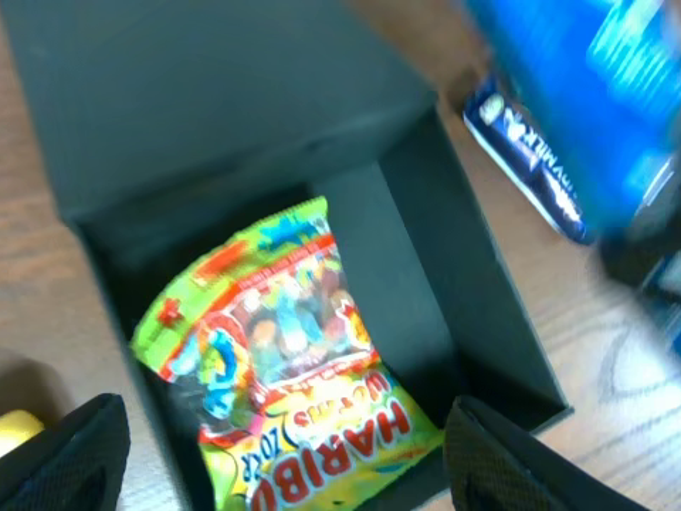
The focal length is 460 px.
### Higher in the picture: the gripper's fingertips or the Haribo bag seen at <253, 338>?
The Haribo bag seen at <253, 338> is higher in the picture.

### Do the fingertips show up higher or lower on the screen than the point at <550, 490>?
In the 2D image, the fingertips appear higher than the point at <550, 490>.

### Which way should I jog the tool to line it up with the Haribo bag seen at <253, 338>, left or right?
left

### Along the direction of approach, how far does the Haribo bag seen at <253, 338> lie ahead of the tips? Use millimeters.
Around 139 mm to go.

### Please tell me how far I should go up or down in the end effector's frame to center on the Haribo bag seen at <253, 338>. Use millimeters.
It's 82 mm down.

